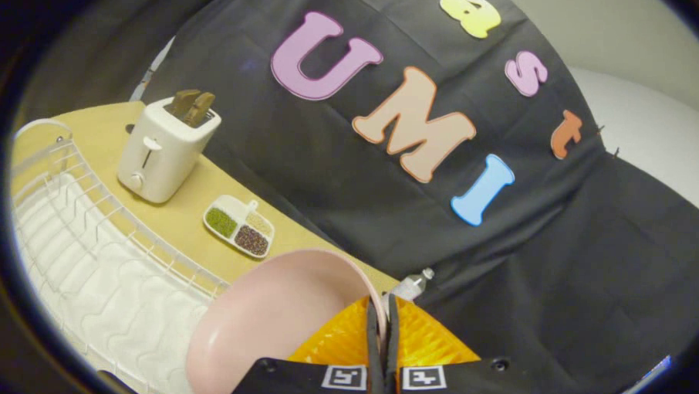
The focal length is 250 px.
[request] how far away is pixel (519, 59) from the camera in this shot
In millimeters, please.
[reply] 743
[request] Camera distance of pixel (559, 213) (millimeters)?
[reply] 968
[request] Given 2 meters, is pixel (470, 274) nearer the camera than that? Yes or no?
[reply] yes
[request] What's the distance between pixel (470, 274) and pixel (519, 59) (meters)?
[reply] 1.137
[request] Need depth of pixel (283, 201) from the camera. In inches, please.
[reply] 34.7
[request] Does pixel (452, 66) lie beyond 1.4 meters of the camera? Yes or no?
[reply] no
